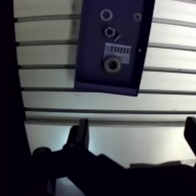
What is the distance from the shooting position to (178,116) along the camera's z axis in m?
0.44

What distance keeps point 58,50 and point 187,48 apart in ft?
0.87

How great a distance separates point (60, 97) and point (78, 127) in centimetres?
28.6

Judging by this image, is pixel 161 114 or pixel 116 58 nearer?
pixel 116 58

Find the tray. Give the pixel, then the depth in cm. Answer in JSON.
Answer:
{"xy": [91, 58], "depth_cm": 38.4}

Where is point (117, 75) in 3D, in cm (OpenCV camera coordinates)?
(3.9, -4.5, 39.5)

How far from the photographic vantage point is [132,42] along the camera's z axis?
0.37 meters

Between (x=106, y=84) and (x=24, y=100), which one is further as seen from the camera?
(x=24, y=100)

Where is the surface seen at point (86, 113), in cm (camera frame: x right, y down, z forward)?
(-2.6, 3.4, 44.3)

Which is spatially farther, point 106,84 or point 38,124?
point 38,124

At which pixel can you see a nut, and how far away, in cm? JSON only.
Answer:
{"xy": [110, 30], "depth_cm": 35.6}

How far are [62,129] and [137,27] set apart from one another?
270mm

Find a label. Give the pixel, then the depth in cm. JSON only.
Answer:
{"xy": [119, 51], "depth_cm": 37.5}

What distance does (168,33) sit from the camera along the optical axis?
36.3 cm

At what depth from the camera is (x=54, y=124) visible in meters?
0.44

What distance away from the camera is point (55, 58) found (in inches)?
15.37

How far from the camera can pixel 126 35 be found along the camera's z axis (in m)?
0.36

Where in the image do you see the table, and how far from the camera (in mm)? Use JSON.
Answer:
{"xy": [169, 99], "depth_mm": 423}

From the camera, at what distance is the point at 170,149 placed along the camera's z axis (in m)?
0.47

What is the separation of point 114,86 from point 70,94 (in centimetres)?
10.0

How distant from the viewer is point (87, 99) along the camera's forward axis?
42.7 cm
